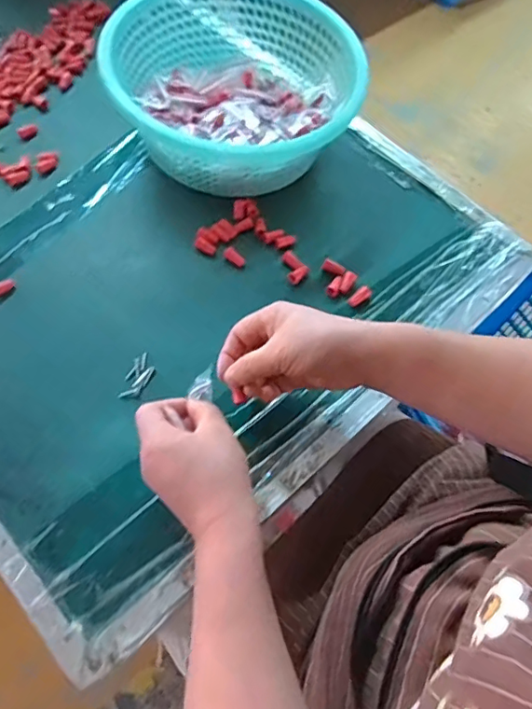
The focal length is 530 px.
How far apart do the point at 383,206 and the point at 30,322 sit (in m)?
0.411

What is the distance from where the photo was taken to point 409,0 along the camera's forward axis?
88.44 inches

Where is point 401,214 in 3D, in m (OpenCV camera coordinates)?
(0.156, -0.162, 0.622)

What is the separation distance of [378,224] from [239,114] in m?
0.199

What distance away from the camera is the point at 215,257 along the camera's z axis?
571 millimetres

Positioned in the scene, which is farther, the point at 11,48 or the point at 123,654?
the point at 11,48

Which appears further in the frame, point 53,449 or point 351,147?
point 351,147

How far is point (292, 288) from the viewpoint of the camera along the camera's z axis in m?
0.560

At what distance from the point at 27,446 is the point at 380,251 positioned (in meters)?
0.436

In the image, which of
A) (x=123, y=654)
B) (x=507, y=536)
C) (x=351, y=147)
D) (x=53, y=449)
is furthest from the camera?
(x=351, y=147)

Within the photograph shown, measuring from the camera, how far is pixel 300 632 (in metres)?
0.449

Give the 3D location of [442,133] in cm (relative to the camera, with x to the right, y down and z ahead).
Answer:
(58.9, -73.8, 180.9)

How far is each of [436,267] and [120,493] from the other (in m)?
0.396

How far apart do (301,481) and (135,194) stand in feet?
1.194

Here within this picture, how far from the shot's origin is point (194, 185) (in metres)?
0.585

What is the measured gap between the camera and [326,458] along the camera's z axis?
0.477 m

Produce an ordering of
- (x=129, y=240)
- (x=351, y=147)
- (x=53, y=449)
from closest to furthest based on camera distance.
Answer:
1. (x=53, y=449)
2. (x=129, y=240)
3. (x=351, y=147)

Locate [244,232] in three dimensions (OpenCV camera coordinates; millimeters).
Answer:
(-24, -134, 586)

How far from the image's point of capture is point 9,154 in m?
0.630

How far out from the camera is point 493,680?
0.609ft

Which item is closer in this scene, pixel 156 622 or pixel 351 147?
pixel 156 622

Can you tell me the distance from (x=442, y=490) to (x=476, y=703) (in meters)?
0.317

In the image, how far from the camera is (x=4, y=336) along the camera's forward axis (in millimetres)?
517
